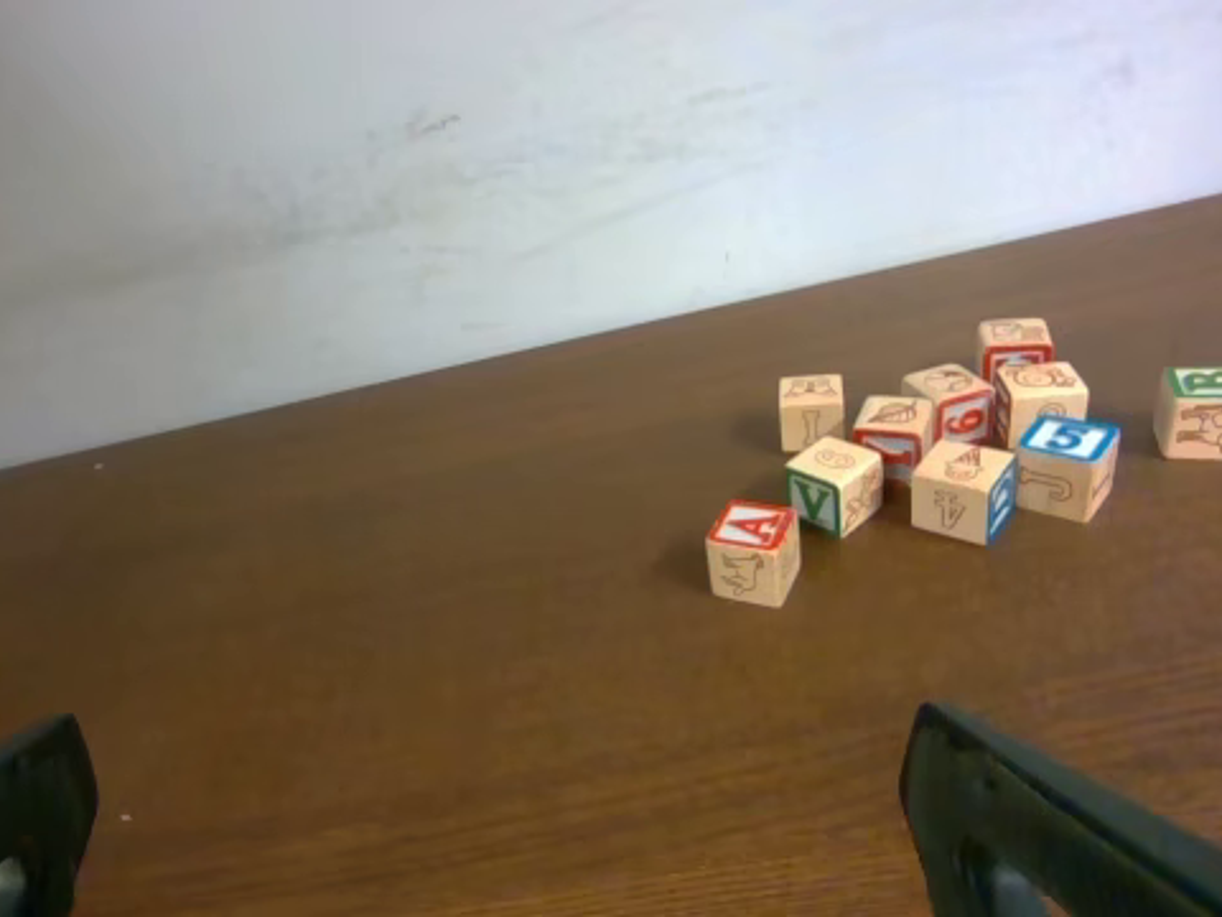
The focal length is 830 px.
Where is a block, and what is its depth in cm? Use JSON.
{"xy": [1210, 396], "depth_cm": 34.1}
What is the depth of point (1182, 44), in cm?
53.1
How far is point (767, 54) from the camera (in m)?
0.533
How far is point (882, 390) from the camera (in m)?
0.461
